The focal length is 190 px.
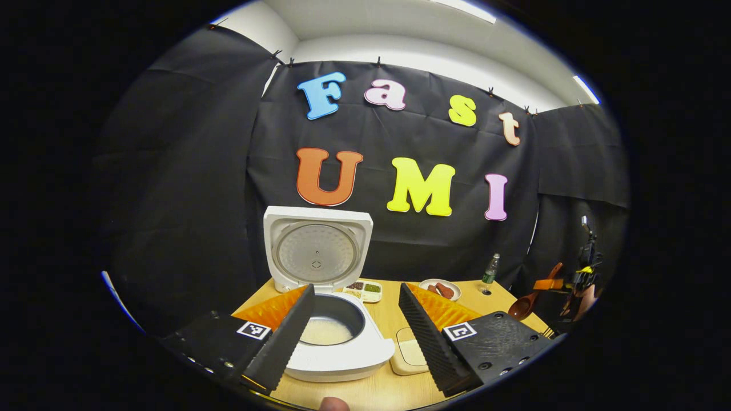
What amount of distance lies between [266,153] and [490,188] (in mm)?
1168

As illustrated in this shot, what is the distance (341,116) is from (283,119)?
0.987 feet

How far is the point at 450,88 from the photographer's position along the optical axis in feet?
2.504

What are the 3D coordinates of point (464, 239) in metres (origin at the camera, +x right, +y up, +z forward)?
(0.515, -0.186, 0.841)

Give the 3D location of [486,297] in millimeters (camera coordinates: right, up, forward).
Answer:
(532, -445, 574)

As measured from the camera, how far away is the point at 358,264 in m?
0.417

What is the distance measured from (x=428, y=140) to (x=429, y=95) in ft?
1.066

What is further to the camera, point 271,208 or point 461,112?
point 461,112

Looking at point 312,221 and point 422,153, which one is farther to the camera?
point 422,153

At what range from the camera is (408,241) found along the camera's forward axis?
0.852 meters

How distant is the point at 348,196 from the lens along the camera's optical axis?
0.837 metres

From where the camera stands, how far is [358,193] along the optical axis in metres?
0.838

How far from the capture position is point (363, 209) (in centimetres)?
84.6

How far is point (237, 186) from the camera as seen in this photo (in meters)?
0.687

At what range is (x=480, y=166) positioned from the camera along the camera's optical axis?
32.02 inches

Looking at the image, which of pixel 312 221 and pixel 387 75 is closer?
pixel 312 221

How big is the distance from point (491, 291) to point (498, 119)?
43.41 inches

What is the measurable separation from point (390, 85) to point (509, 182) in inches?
35.15

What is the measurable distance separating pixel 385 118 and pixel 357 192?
1.459ft

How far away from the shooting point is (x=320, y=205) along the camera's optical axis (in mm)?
833

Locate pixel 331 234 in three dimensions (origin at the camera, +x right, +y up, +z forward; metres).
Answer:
(-0.070, -0.063, 0.371)
